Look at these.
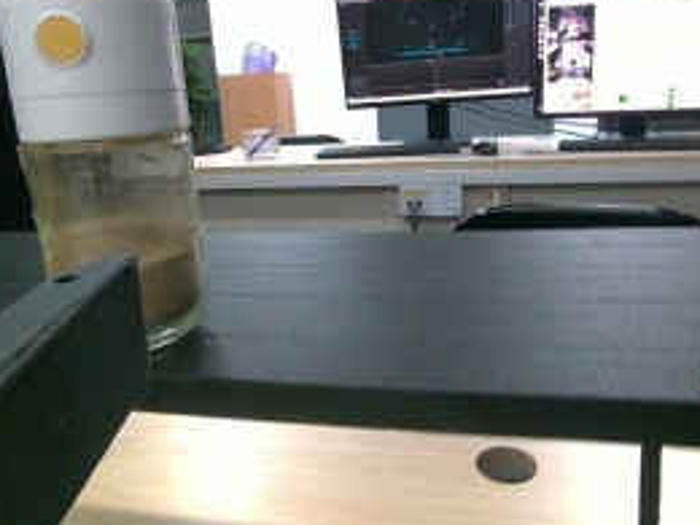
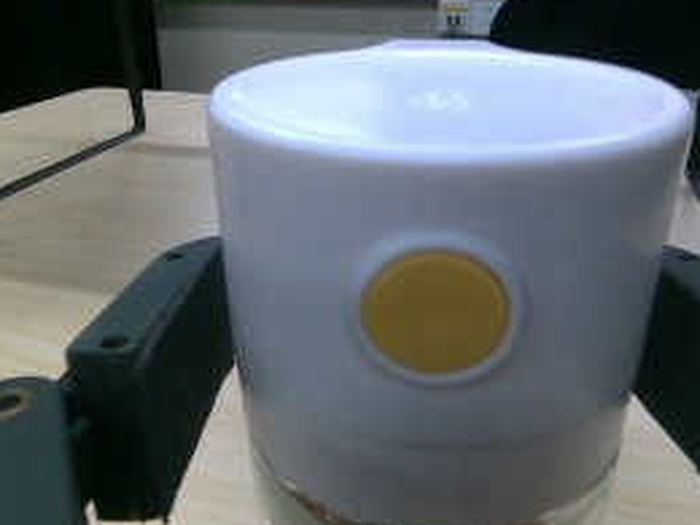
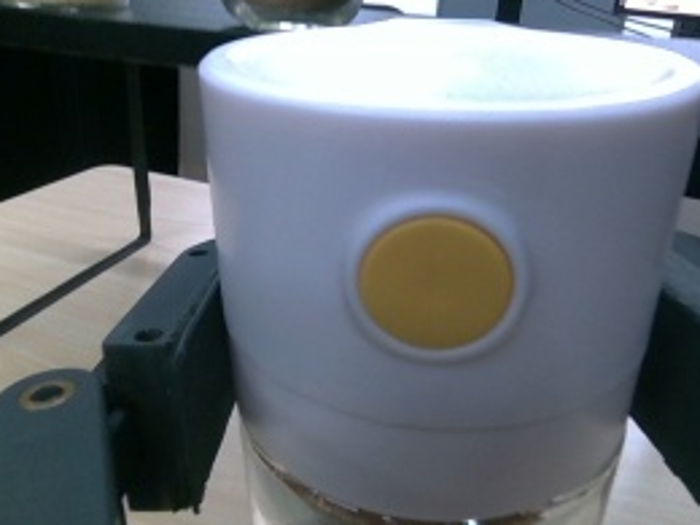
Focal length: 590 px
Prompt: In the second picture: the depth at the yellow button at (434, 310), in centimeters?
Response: It's roughly 5.9 centimeters from the lens.

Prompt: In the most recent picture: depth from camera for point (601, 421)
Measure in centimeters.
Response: Roughly 7.1 centimeters.

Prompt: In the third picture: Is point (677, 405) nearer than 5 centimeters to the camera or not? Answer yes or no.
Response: no

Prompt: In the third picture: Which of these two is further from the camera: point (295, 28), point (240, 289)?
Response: It's point (295, 28).

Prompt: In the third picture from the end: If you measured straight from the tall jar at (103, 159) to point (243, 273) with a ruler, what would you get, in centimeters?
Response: 12.9 centimeters or so.

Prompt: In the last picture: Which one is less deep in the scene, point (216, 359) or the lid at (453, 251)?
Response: The lid at (453, 251) is nearer the lens.

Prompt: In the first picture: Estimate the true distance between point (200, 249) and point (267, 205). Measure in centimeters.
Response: They're about 145.7 centimeters apart.

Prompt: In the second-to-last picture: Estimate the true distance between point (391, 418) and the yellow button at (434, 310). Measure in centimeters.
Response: Around 1.5 centimeters.

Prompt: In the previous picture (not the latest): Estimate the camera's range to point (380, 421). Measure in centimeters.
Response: Depth: 6.7 centimeters.

